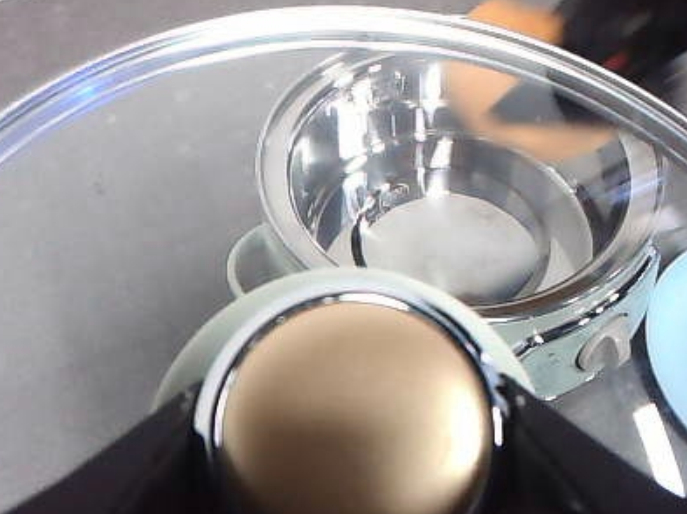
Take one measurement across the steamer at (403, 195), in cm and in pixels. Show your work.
Physical span ≈ 24.5 cm
Opposite edges: (258, 146), (653, 282)
Apparent span = sqrt((653 - 258)^2 + (282 - 146)^2) = 418 px
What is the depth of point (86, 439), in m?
0.522
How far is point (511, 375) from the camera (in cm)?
11.7
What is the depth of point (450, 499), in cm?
10.1
